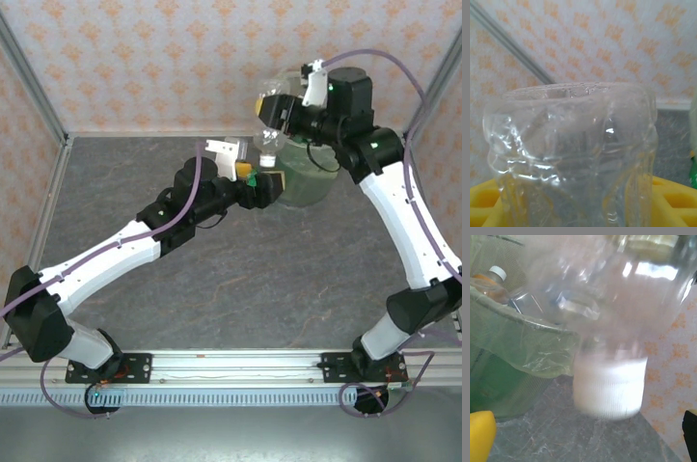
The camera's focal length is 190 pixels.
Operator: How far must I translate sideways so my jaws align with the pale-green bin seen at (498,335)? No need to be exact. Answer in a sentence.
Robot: It's 11 cm to the left.
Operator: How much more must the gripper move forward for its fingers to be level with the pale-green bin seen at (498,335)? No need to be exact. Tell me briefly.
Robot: About 13 cm, forward only.
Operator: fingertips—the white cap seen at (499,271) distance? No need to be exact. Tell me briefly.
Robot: 37 cm away.
